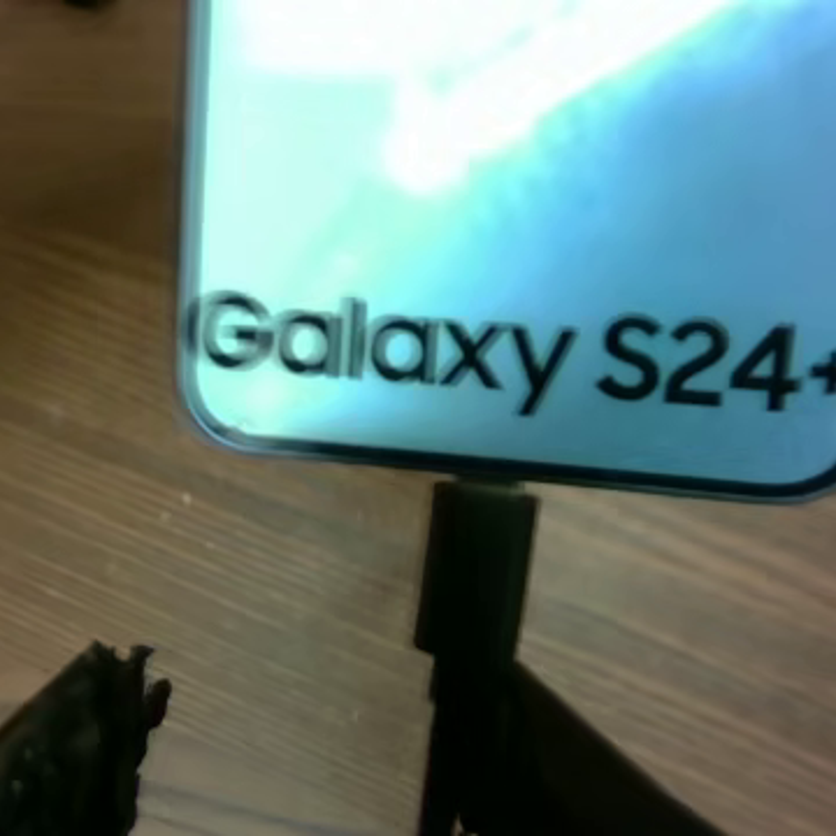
Prompt: A puck slides from the phone located at 549,207 horizontally toward the right border of the image. Will it go over the image's central vertical line?
Response: no

Prompt: For the slowest grab of the phone located at 549,207, should the gripper parked at the left or right edge of the picture be used?
Response: left

